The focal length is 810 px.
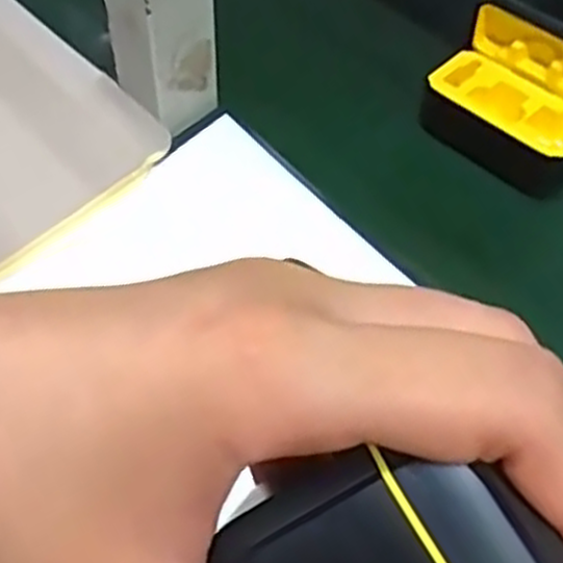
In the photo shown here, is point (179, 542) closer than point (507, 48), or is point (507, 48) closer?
point (179, 542)

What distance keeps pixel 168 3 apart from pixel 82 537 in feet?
1.00

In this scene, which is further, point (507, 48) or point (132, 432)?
point (507, 48)

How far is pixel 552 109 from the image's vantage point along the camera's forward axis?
43.0 centimetres

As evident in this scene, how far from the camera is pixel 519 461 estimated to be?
11.3 centimetres

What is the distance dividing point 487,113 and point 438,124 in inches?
1.23

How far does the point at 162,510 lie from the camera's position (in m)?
0.12

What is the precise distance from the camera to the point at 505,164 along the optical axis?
44.3 centimetres

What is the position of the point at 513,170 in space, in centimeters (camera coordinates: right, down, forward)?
(12.4, -6.0, 44.2)

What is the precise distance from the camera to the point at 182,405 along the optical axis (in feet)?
0.37

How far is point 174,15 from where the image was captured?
0.38 m

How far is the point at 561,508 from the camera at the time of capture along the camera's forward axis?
11.6 cm

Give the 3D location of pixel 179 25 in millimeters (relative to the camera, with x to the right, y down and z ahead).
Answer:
(-49, -124, 383)

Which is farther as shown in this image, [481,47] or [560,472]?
[481,47]

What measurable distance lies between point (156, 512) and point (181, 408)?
16 millimetres

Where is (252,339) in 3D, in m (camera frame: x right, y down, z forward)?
(-0.004, 0.008, 0.115)

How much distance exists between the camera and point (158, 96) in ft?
1.33

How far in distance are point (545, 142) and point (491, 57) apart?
6.1 cm

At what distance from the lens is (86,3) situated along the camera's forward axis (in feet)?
1.71

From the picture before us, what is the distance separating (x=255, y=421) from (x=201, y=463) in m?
0.01
